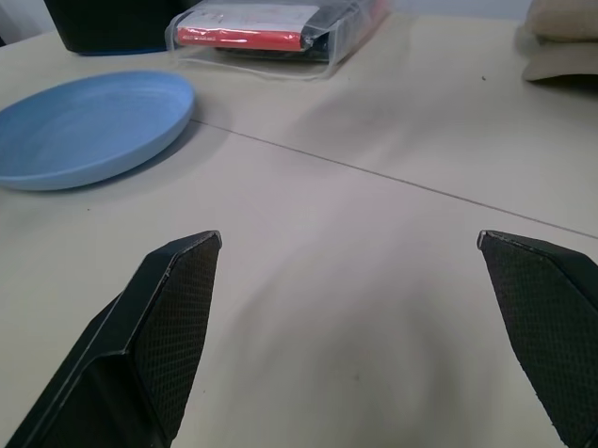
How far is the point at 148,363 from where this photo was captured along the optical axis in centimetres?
6.1

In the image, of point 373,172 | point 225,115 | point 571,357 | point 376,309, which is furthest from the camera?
point 225,115

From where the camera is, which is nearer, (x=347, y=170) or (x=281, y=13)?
(x=347, y=170)

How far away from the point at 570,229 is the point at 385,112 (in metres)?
0.19

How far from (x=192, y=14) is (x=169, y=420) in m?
0.51

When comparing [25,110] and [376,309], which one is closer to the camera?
[376,309]

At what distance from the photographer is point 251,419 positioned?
0.460 feet

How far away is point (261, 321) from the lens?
0.588 feet

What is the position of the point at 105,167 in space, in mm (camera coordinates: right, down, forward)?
(-141, -42, 267)

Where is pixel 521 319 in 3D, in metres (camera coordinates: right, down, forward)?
(0.050, 0.022, 0.084)

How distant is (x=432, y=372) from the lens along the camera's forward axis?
153 mm

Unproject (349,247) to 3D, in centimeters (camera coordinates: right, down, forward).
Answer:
(2.9, 1.3, 21.6)

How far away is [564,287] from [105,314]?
82 millimetres

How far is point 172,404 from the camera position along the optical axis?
0.225ft

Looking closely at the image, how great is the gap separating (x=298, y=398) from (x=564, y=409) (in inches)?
3.93

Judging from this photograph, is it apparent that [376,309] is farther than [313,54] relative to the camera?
No

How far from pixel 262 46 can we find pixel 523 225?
0.32m

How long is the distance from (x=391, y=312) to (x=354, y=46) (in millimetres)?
406

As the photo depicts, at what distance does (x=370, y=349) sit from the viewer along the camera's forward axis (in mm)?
165

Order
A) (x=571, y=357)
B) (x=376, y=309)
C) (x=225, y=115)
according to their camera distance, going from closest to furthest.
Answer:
(x=571, y=357), (x=376, y=309), (x=225, y=115)

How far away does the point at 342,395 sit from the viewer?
0.15 m

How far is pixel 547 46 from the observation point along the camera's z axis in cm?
36.5

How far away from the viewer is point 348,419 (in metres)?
0.14
